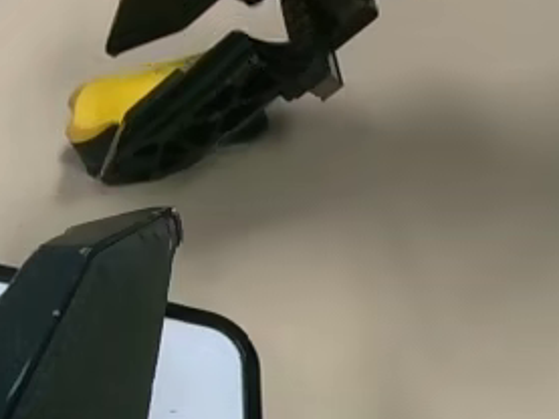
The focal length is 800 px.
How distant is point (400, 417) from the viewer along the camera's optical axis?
22.5 cm

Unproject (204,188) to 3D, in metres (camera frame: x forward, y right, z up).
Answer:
(0.315, -0.028, 0.009)

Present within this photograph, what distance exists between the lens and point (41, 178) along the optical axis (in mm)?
338

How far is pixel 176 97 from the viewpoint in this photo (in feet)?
0.945

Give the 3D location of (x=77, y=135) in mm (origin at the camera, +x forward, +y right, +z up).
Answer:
(312, -76, 28)

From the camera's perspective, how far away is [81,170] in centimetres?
33.5

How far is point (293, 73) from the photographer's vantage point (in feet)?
0.916

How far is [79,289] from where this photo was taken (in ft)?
0.242

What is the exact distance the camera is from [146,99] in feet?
0.973

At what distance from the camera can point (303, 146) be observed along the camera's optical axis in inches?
12.53

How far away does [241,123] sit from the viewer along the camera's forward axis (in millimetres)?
297
